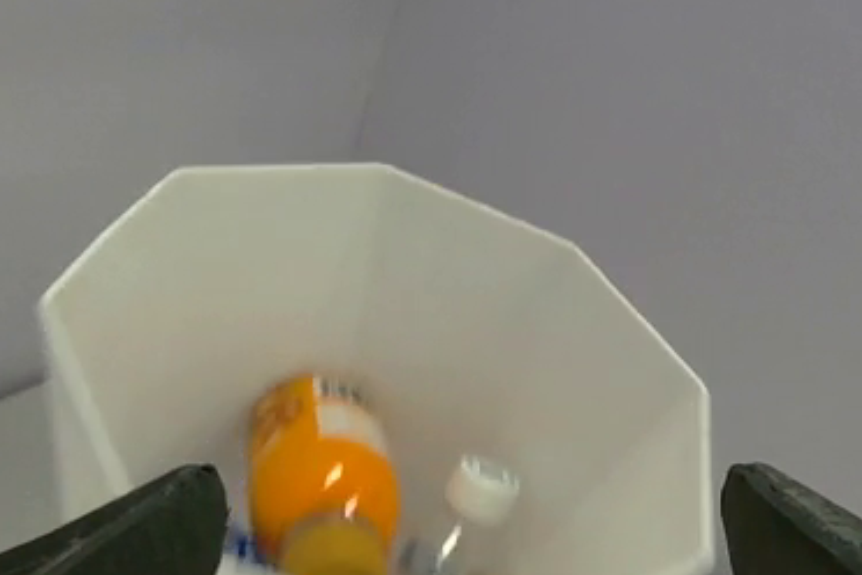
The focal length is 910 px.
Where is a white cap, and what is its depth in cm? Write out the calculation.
Position in the image: (480, 485)
Opposite edges: (451, 476), (514, 507)
Span in pixels = sqrt((514 - 451)^2 + (507 - 476)^2) = 70 px
Actual span ≈ 3.1 cm
Depth = focal length * actual span / span in pixels = 910 * 3.1 / 70 = 40.3 cm
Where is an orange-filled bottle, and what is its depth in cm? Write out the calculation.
Position in the image: (320, 490)
Opposite edges: (249, 483), (397, 483)
Span in pixels = 397 - 249 = 148 px
Actual span ≈ 6.0 cm
Depth = focal length * actual span / span in pixels = 910 * 6.0 / 148 = 36.9 cm
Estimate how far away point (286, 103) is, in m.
0.60
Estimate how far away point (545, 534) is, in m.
0.39
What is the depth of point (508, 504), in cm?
40.3
